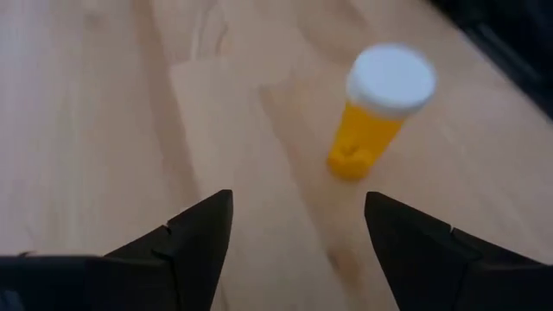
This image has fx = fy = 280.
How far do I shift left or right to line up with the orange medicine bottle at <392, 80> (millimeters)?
Roughly 27 mm right for the orange medicine bottle at <392, 80>.

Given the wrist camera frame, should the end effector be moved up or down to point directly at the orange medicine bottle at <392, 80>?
In the picture, up.

